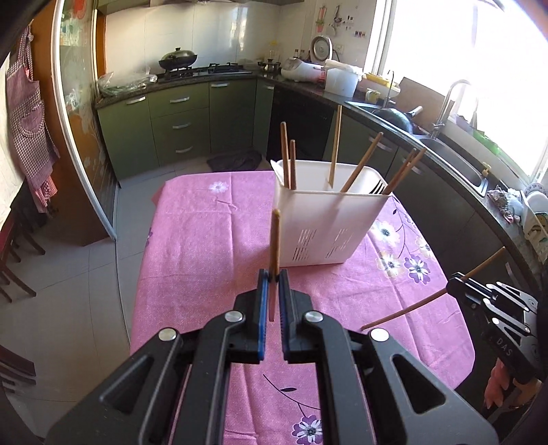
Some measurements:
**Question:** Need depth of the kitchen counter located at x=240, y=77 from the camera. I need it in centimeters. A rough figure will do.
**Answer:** 135cm

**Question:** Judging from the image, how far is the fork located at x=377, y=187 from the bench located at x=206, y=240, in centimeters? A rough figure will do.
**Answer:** 29cm

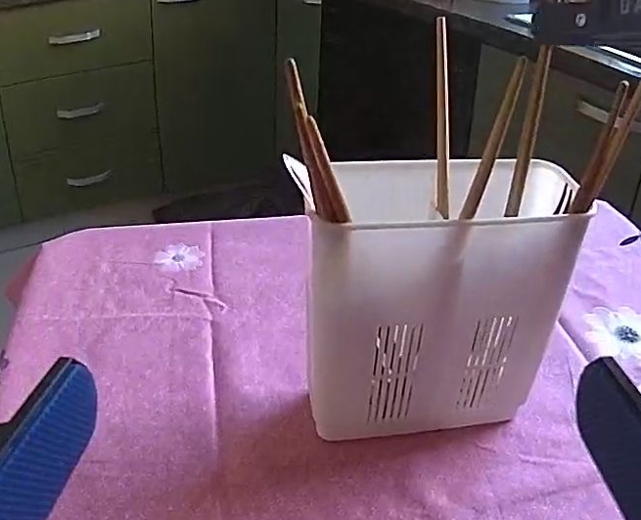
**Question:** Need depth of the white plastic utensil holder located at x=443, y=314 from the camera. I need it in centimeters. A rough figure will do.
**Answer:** 30cm

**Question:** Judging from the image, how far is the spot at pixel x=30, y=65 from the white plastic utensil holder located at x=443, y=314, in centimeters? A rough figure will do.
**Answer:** 157cm

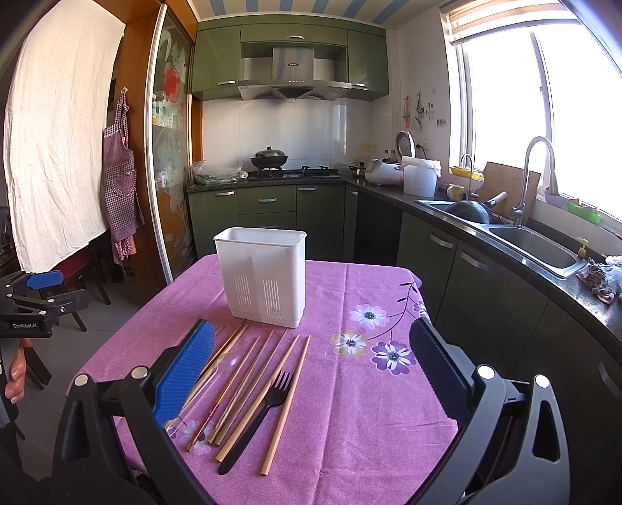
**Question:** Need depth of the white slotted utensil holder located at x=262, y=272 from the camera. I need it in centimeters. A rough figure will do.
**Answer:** 36cm

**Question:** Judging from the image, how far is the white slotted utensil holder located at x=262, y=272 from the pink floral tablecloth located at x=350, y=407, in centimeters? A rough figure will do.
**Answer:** 23cm

